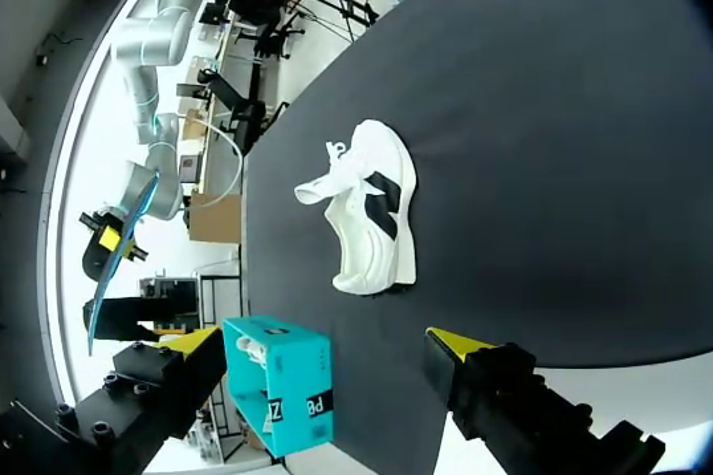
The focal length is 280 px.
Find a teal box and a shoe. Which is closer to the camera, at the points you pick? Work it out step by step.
Teal box: at (288, 393), depth ≈ 51.1 cm
Shoe: at (370, 181), depth ≈ 41.5 cm
Depths: 41.5 < 51.1
Closer to the camera: shoe
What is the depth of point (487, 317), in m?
0.30
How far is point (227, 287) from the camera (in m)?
3.34
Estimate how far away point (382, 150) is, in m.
0.43
